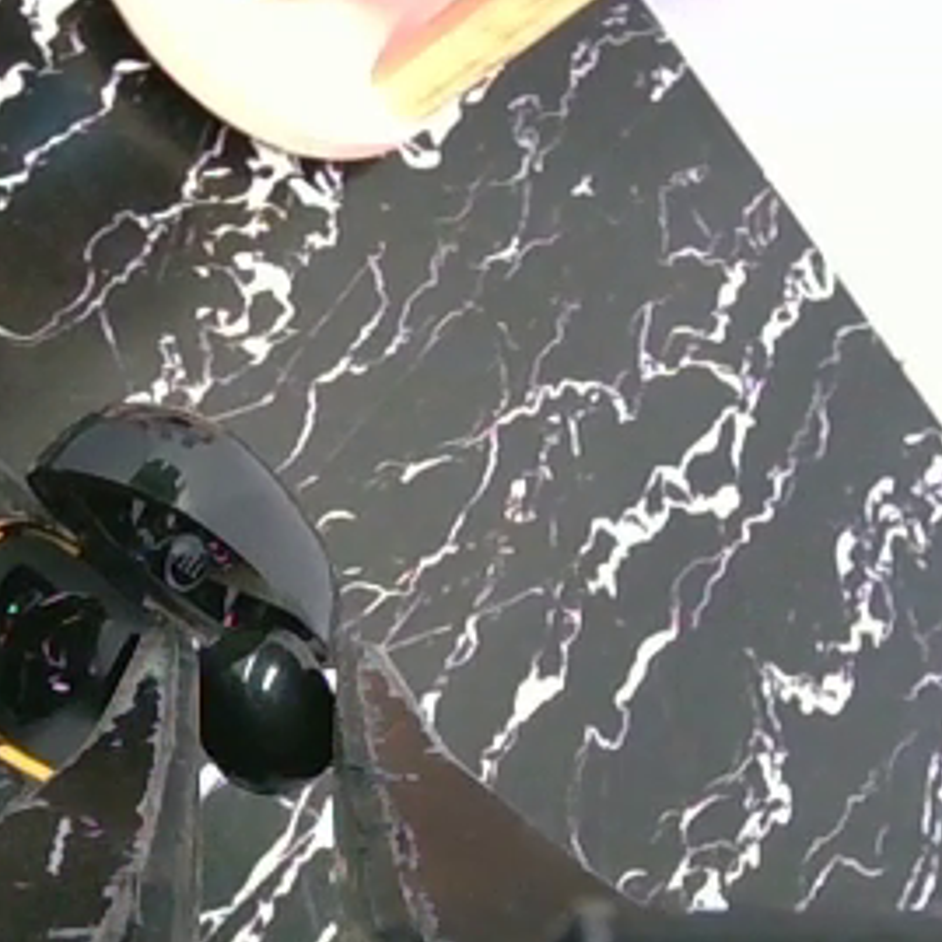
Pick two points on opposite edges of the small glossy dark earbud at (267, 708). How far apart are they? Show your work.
Actual span ≈ 1.7 cm
Opposite edges: (267, 632), (267, 793)
Span in pixels = 793 - 632 = 161 px
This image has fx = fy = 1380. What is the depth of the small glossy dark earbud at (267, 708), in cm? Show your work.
Distance = focal length * actual span / span in pixels = 1380 * 1.7 / 161 = 14.6 cm
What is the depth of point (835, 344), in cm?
72.1
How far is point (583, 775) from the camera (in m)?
0.544
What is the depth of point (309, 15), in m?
0.523
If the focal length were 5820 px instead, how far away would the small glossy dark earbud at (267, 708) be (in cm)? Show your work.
Distance = focal length * actual span / span in pixels = 5820 * 1.7 / 161 = 61.5 cm
